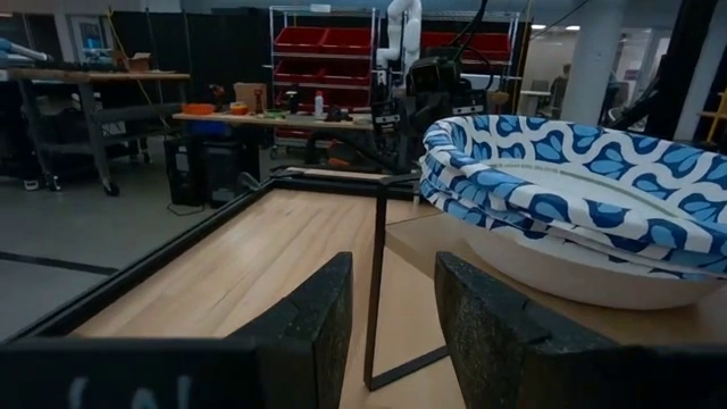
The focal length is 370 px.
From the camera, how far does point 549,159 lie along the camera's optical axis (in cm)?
26.9

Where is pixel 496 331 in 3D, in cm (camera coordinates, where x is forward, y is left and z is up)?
(6.9, -2.5, -2.3)

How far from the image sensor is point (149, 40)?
3737mm

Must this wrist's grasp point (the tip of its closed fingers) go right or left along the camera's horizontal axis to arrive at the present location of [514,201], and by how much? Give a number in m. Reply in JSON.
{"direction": "right", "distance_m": 0.047}

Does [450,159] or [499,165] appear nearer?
[450,159]

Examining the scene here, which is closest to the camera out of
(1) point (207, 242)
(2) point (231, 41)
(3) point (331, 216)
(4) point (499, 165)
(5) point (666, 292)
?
(5) point (666, 292)

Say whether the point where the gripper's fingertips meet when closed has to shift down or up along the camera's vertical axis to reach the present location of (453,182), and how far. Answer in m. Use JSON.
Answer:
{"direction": "up", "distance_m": 0.031}

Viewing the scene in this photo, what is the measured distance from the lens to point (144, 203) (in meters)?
3.096

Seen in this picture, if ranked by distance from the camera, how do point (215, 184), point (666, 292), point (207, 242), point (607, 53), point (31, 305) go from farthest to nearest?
point (607, 53) → point (215, 184) → point (31, 305) → point (207, 242) → point (666, 292)

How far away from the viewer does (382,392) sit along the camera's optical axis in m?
0.303

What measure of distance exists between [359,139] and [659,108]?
7.974 feet

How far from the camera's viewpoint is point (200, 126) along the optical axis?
3231 mm

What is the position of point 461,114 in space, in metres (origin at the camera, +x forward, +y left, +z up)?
(0.560, -0.146, 0.143)

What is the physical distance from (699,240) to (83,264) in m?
2.696

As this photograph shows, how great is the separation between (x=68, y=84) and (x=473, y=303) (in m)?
4.423

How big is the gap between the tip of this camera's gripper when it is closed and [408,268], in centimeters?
39.5

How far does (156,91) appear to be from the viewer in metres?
3.636

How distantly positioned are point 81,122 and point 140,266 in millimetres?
3787

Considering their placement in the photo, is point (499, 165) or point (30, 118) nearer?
point (499, 165)

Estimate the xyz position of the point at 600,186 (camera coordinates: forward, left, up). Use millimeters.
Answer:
(254, -164, 15)

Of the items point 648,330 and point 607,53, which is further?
point 607,53

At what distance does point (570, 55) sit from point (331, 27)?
9.467 feet

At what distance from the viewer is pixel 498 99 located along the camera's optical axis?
2.650 m

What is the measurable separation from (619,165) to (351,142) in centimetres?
250.8

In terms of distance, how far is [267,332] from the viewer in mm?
61

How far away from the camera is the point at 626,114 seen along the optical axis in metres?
0.645

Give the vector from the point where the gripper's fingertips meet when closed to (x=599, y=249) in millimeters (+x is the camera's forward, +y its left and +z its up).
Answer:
(19, -72, 5)
